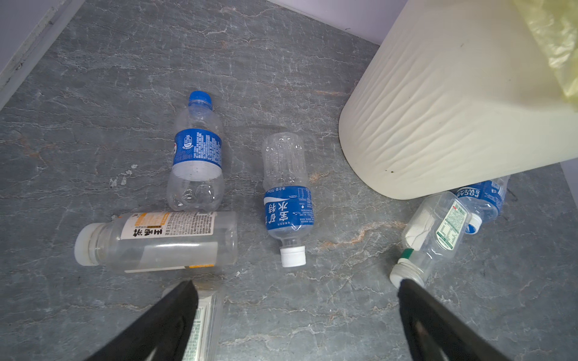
The physical width of the blue-labelled bottle located at x=286, y=182 comes out to 2.4 in.
